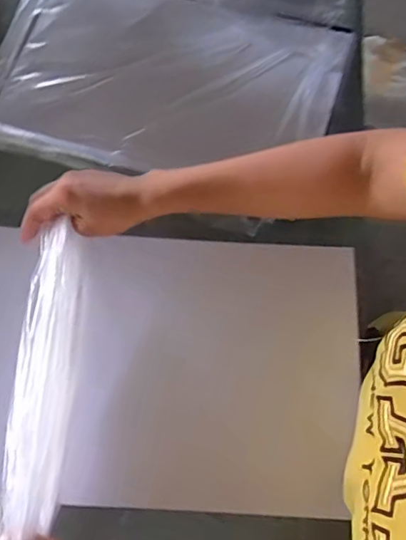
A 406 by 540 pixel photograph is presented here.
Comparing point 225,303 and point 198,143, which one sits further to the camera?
point 198,143

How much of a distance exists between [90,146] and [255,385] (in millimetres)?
318

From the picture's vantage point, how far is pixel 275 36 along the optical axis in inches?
24.53

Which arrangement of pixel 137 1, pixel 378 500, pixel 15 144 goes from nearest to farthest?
pixel 378 500, pixel 15 144, pixel 137 1

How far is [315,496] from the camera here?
45.3 centimetres

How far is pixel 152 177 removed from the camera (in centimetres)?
44.2

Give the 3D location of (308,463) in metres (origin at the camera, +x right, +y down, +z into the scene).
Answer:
(0.096, 0.177, 0.463)

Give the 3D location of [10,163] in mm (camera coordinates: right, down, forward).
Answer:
(-222, -123, 560)

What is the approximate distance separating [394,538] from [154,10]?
2.038ft

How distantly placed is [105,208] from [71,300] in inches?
3.38

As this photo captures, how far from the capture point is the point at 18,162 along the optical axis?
56.0 centimetres

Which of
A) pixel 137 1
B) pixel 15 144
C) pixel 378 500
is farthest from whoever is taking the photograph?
pixel 137 1

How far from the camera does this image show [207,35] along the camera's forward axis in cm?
62.6

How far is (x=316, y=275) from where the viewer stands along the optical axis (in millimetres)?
492

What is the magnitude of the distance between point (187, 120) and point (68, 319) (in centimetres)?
30.0

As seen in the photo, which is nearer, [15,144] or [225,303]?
[225,303]

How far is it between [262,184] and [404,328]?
164mm

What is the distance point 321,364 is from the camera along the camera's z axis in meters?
0.482

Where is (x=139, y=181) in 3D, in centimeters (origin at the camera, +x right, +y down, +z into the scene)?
(-5.7, -8.0, 44.1)

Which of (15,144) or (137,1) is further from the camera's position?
(137,1)

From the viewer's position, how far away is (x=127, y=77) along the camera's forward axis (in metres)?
0.608

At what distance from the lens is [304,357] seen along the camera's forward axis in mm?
484

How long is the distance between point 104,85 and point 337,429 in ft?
1.522
